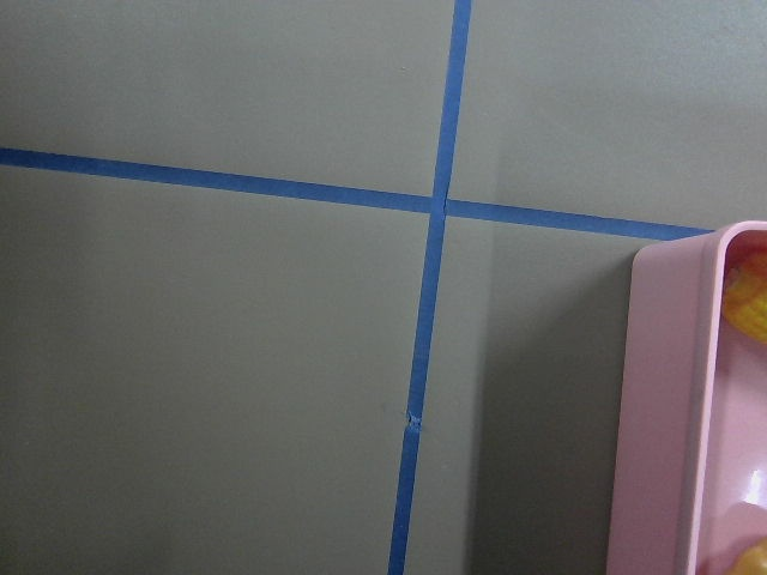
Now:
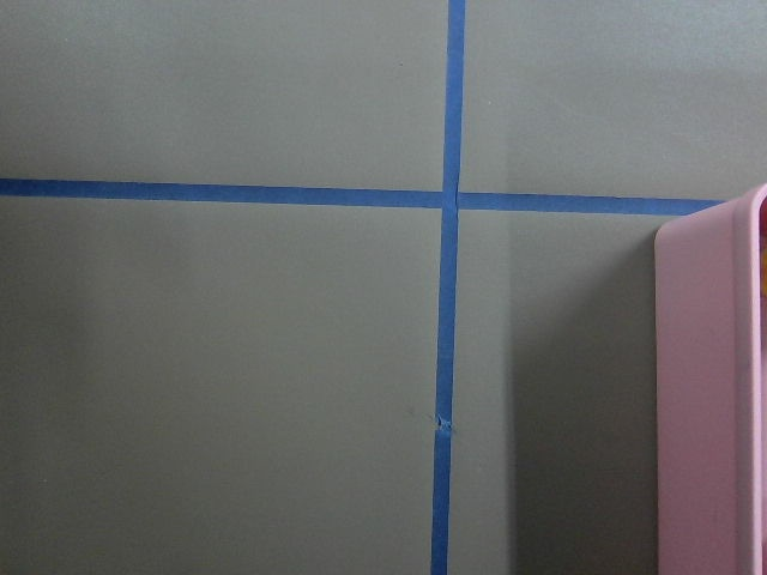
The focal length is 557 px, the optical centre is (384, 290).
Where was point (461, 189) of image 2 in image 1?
[451, 197]
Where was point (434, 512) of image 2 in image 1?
[397, 503]
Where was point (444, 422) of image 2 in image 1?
[414, 419]
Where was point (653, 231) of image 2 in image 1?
[632, 254]
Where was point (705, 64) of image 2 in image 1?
[699, 94]
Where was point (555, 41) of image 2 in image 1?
[555, 59]
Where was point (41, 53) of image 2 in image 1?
[50, 27]
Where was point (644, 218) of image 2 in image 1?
[625, 240]
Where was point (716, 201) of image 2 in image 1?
[693, 230]
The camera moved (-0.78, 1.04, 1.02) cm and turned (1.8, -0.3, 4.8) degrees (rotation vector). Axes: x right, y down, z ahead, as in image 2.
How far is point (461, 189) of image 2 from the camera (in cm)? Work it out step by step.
Match in image 1: (451, 197)
Lens distortion: small
Without the rotation = (451, 197) rotated by (-1.8, 0.3, -4.8) degrees = (446, 209)
Shift in y = 209 - 189 = 20 px
Pixels from centre = 209 - 290 = -81 px
Depth = (focal length * move down - pixels from centre * move ahead) / shift = (557 * 1.04 - (-81) * 1.02) / 20 = (579.28 - (-82.62)) / 20 = 661.9 / 20 = 33.1 cm
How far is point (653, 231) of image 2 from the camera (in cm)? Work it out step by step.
Match in image 1: (632, 254)
Lens distortion: small
Without the rotation = (632, 254) rotated by (-1.8, 0.3, -4.8) degrees = (632, 251)
Shift in x = 632 - 653 = -21 px
Pixels from centre = 632 - 384 = 248 px
Depth = (focal length * move right - pixels from centre * move ahead) / shift = (557 * (-0.78) - 248 * 1.02) / (-21) = (-434.46 - 252.96) / (-21) = -687.42 / (-21) = 32.7 cm
